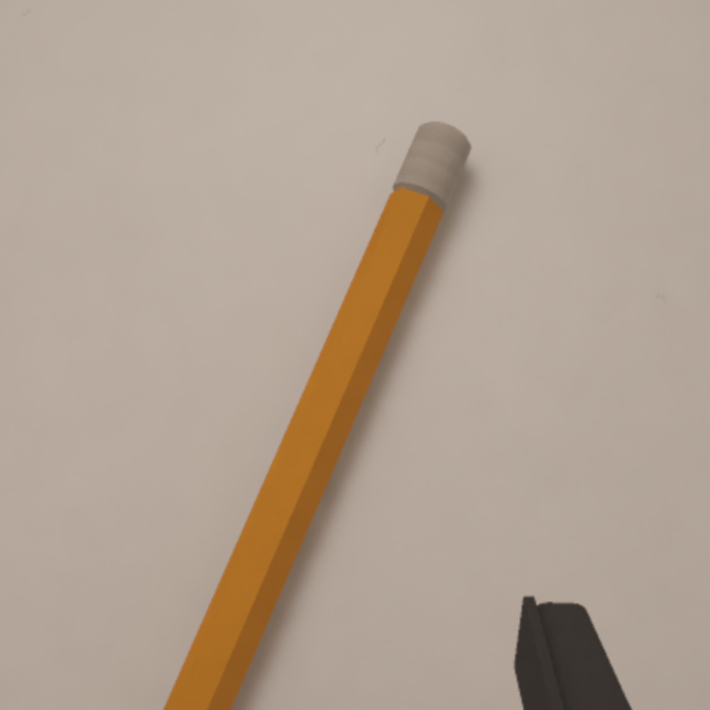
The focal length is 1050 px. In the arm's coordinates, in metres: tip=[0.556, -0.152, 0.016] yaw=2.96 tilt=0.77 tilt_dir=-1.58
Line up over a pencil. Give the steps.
Pencil: pixel (309, 450)
Where the gripper would land if lowered vertically: (311, 636)
Offset right in the picture: about 0.001 m
Offset up in the picture: about 0.030 m
Picture right, in the arm's axes = (cos(yaw), sin(yaw)) = (cos(2.96), sin(2.96)) = (-0.984, 0.181)
Picture up, in the arm's axes = (-sin(yaw), cos(yaw)) = (-0.181, -0.984)
Move = offset right * picture right + offset up * picture up = 0.001 * (-0.984, 0.181) + 0.030 * (-0.181, -0.984) = (-0.006, -0.029) m
Target = tip + move = (0.556, -0.152) + (-0.006, -0.029) = (0.550, -0.181) m
Distance to move = sqrt((-0.006)^2 + (-0.029)^2) = 0.030 m
Lined up before the move (within 0.02 m)? 0.030 >= 0.02, so no
